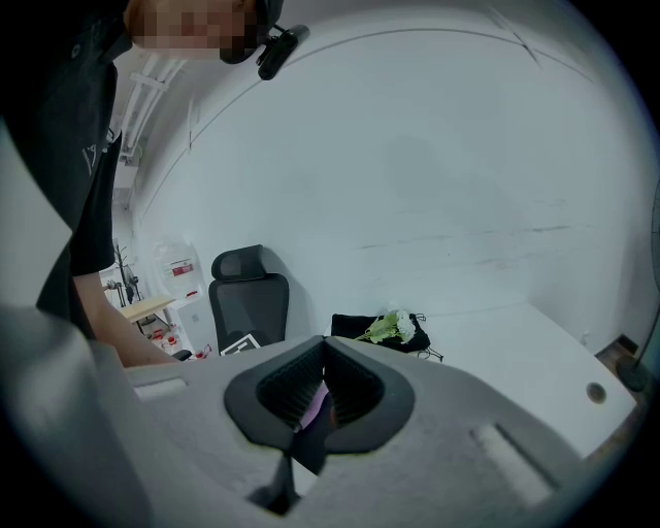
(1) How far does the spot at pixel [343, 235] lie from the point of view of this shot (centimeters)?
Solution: 61.1
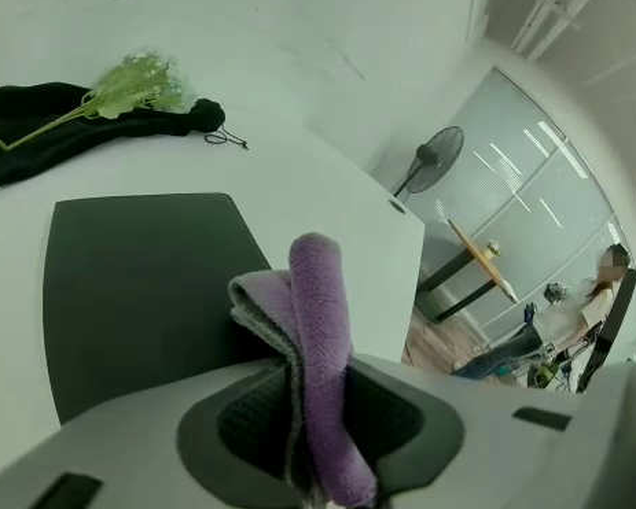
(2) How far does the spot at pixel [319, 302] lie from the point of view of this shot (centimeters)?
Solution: 9.9
